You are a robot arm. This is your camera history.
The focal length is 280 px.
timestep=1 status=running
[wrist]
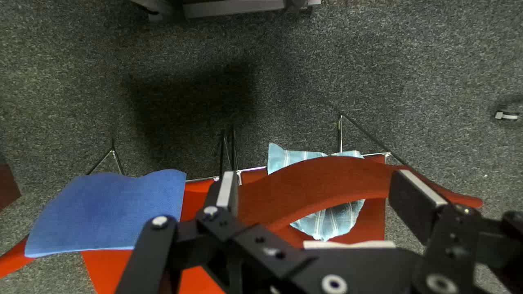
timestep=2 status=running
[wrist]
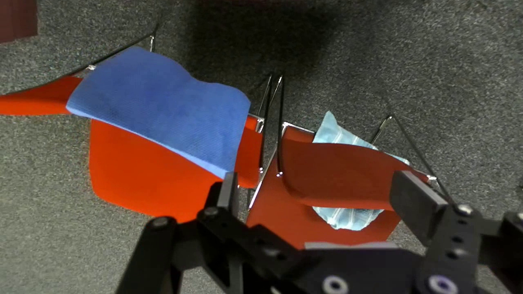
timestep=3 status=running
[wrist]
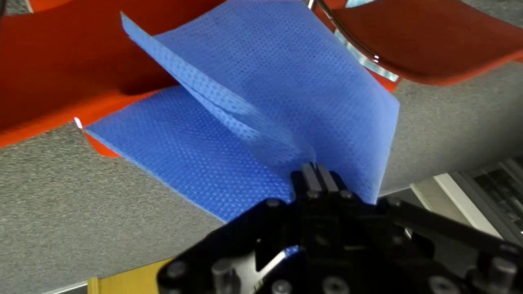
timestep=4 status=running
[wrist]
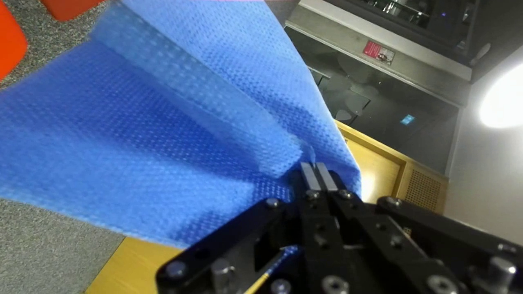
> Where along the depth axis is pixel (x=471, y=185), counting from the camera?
Roughly 2.948 m.
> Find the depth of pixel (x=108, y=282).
That's 2.514 m.
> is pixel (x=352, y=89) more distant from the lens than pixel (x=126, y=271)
Yes
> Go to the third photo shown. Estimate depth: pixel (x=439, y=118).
I'd estimate 2.497 m.
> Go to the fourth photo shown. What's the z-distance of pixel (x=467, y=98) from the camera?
About 3.901 m from the camera.
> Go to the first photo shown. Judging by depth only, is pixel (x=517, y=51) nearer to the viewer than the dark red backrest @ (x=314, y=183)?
No
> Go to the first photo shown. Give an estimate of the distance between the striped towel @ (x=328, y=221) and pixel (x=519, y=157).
They're about 1.241 m apart.
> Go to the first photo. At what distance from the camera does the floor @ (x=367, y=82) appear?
Estimated at 1.179 m.
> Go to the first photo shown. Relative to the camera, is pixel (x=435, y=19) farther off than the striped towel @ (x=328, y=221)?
Yes
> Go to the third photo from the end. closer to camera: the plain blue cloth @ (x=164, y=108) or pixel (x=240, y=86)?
The plain blue cloth @ (x=164, y=108) sits closer.
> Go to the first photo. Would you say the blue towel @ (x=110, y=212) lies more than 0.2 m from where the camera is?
Yes
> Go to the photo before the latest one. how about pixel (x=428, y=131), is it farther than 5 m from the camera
No
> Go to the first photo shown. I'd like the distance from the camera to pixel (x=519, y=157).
1.365 m.
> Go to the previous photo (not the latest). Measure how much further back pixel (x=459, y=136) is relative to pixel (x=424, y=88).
Roughly 1.133 m.
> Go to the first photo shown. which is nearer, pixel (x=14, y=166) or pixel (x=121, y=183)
I'd say pixel (x=121, y=183).
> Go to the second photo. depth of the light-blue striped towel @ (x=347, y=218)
Depth: 0.737 m.
